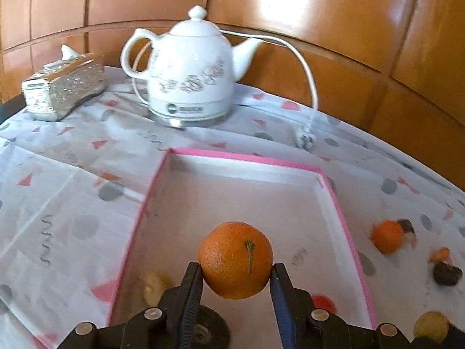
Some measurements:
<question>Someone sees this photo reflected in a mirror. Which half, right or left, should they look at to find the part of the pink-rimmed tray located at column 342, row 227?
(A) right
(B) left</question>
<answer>(B) left</answer>
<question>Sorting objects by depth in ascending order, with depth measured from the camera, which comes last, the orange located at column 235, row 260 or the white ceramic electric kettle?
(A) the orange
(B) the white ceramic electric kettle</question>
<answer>(B) the white ceramic electric kettle</answer>
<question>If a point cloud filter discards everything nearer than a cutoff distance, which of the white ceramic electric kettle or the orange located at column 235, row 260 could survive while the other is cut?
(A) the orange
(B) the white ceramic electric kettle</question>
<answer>(B) the white ceramic electric kettle</answer>
